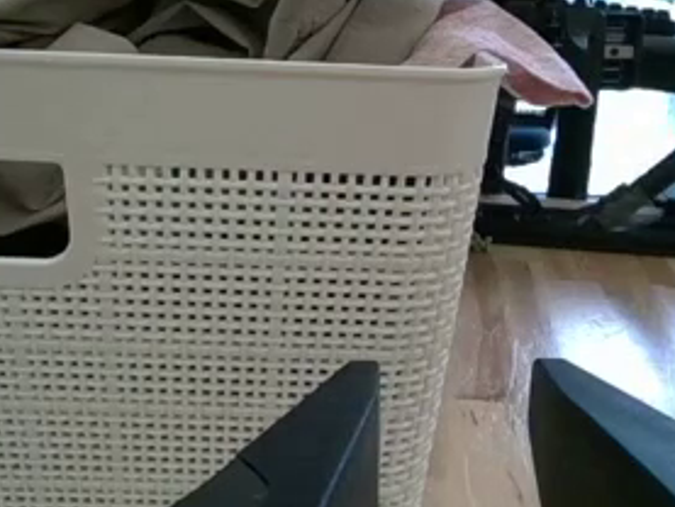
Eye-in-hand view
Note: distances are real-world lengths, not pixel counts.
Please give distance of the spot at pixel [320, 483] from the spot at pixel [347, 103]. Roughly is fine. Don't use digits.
One hundred thirty-five millimetres
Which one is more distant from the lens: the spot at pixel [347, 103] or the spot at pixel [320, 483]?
The spot at pixel [347, 103]
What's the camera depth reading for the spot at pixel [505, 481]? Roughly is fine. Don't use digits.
Four hundred sixty-three millimetres
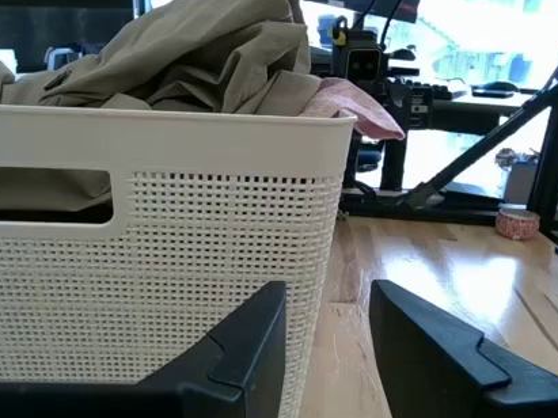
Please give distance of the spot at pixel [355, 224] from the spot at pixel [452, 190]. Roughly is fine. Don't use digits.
Two hundred fifty millimetres
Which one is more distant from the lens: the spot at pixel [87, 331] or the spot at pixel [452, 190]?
The spot at pixel [452, 190]
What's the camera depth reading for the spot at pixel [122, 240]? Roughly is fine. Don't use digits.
One hundred ninety-four millimetres
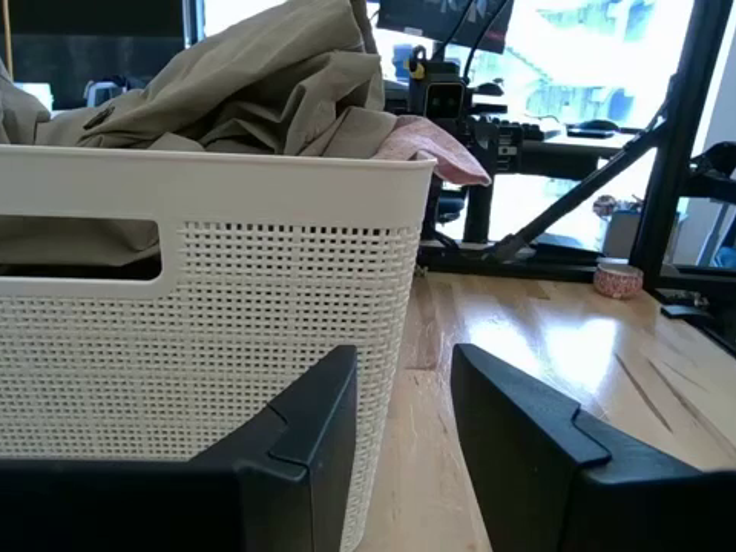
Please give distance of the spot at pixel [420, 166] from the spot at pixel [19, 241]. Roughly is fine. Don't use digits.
Two hundred five millimetres
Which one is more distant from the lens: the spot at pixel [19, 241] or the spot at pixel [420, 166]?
The spot at pixel [19, 241]
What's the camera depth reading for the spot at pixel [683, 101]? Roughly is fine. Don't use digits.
Seven hundred seventy millimetres
